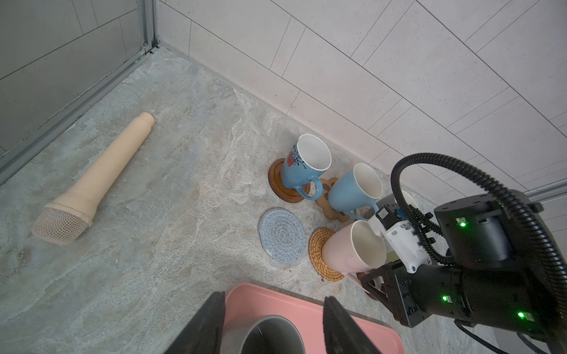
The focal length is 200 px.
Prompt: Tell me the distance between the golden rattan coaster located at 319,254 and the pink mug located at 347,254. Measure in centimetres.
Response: Close to 8.6 centimetres.

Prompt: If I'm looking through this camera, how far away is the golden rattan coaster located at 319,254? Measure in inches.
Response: Close to 16.7 inches.

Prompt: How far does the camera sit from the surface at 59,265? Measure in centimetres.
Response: I'd say 25.7 centimetres.

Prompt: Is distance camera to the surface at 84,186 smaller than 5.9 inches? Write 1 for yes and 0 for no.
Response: 0

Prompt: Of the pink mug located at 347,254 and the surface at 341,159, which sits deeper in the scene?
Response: The surface at 341,159 is deeper.

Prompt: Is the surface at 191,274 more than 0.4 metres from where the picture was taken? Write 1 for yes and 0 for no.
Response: 0

